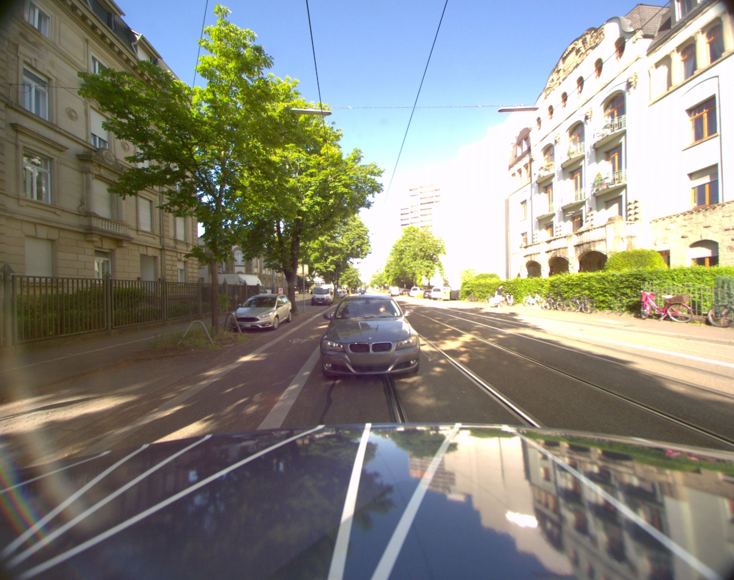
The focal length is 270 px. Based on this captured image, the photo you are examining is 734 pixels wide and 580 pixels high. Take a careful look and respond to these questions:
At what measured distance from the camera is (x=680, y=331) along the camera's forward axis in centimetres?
863

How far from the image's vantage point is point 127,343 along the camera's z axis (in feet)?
28.0

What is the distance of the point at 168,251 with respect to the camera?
19837 mm

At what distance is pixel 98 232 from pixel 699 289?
28214 millimetres

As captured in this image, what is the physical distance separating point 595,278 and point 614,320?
2.39 meters

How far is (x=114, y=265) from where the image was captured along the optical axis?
15.8 m

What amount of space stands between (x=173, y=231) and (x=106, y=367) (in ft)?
59.6

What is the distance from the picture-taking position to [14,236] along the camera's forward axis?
11260 millimetres

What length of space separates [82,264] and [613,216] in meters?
32.1

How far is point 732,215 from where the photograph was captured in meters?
12.3

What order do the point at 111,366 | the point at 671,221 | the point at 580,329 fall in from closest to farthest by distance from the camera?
the point at 111,366
the point at 580,329
the point at 671,221

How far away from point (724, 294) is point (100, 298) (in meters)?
22.7

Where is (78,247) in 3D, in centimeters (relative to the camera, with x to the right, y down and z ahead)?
(-1473, -216, 1376)

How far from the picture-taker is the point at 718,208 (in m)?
12.8

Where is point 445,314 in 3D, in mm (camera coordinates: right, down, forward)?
(4811, 1504, 16151)

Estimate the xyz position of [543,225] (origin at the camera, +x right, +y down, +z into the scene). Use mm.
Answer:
(16610, -6040, 24784)

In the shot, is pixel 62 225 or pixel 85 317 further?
pixel 62 225

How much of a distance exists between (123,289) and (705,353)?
17457mm

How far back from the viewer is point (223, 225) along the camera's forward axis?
28.6 ft

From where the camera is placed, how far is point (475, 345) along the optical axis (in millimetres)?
7489

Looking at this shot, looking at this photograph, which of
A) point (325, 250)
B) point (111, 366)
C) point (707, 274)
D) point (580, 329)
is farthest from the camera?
point (325, 250)

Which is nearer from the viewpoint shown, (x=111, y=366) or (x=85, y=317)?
(x=111, y=366)

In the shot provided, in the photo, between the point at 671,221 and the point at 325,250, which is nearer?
the point at 671,221
